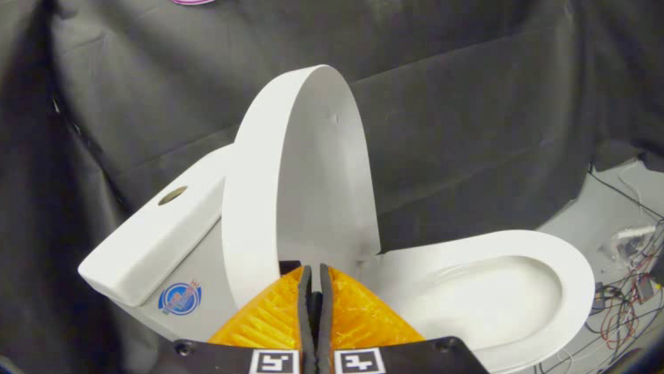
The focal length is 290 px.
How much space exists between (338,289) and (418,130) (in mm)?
586

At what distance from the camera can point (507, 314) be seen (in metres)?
0.361

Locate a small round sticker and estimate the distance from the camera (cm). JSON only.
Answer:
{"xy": [180, 297], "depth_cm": 23.2}

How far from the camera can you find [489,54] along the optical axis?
1.846ft

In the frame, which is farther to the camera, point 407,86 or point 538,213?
point 538,213

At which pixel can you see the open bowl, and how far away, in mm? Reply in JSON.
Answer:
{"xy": [499, 297], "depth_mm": 394}

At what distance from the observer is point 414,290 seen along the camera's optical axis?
0.437 meters

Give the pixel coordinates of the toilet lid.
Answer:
[296,183]

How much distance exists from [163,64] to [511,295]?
0.840 meters

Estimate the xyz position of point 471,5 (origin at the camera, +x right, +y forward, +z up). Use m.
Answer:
(0.340, 0.493, 0.478)

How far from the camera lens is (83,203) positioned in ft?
1.476

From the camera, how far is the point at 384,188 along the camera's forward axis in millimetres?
696

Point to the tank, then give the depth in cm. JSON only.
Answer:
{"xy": [151, 240], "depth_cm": 22.7}

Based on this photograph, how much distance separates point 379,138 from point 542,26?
640 millimetres

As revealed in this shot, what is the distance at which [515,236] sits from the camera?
0.417m

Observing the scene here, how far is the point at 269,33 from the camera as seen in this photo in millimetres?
499

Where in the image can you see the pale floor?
(596, 210)

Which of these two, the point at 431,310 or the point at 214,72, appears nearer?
the point at 431,310

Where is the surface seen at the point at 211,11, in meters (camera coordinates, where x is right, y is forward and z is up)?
(-0.249, 0.451, 0.410)

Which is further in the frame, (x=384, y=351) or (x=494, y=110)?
(x=494, y=110)

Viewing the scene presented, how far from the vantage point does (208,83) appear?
1.744 feet

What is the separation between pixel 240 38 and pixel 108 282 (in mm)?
546

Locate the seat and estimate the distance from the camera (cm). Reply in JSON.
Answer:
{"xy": [543, 253], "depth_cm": 36.0}
